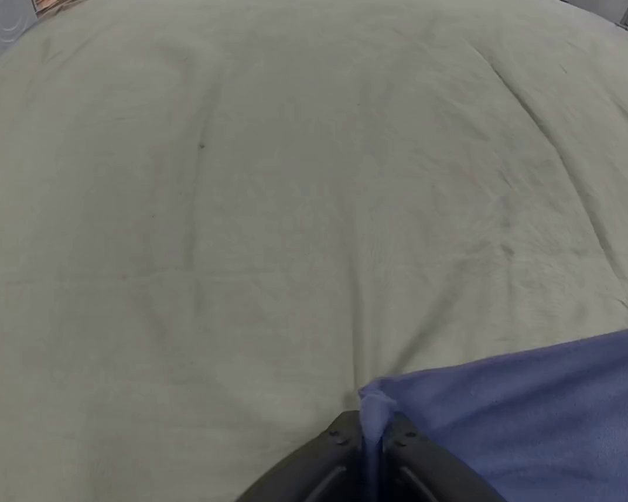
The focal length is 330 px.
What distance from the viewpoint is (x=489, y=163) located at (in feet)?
0.53

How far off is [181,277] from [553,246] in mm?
170

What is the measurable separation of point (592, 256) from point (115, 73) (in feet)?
1.24

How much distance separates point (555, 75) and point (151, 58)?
0.38 m

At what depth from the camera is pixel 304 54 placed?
8.95 inches

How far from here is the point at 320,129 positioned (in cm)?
17.6

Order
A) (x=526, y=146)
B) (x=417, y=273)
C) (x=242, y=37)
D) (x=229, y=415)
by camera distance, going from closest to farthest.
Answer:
(x=229, y=415) < (x=417, y=273) < (x=526, y=146) < (x=242, y=37)

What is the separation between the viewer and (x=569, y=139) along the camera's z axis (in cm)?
17.9

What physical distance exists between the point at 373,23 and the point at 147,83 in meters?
0.21

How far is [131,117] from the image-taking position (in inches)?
7.76

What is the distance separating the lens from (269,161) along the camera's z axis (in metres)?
0.16

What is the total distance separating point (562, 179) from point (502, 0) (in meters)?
0.47

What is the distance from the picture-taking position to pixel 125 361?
114mm

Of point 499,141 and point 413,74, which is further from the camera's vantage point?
point 413,74

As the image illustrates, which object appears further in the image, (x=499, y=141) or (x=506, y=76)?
(x=506, y=76)

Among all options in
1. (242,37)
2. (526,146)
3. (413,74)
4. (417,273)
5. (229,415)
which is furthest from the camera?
(242,37)

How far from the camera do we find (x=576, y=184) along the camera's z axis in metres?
0.15

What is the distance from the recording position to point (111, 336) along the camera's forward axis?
0.12 meters

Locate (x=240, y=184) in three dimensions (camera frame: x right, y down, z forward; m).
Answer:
(-0.036, -0.032, 0.156)

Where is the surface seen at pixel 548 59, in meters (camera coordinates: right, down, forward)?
(0.238, -0.215, 0.257)

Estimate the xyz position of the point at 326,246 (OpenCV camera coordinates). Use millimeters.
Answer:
(5, -2, 135)

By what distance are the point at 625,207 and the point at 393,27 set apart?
0.25m

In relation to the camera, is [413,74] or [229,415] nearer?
[229,415]
